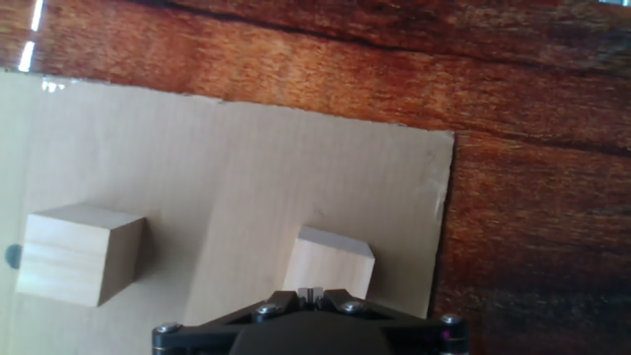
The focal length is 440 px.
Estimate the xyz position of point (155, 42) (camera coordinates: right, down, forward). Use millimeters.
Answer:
(-137, -110, 376)

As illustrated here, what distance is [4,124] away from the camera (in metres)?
0.376

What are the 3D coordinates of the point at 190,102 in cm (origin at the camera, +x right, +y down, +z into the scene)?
(-10.7, -6.0, 37.4)

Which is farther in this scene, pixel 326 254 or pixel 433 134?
pixel 433 134

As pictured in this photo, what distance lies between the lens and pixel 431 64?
373 millimetres

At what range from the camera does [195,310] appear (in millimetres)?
378

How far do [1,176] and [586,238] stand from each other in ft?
1.627

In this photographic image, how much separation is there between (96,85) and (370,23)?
235 millimetres

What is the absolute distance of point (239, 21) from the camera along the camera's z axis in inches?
14.73

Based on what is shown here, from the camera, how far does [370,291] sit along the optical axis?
37.4 centimetres

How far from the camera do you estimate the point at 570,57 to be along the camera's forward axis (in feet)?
1.213

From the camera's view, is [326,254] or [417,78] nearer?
[326,254]

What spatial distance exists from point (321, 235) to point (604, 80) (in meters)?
0.267

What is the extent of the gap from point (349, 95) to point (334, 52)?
0.123 feet

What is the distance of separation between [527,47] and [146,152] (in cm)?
32.9

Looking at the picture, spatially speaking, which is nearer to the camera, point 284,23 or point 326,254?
point 326,254

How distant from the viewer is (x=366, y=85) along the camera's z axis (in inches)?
14.77

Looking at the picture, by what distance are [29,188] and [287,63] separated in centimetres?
24.2

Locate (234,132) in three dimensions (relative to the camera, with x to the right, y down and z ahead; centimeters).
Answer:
(-7.1, -3.4, 37.3)

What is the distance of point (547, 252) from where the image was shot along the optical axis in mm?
377

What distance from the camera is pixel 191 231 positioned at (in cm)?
37.6
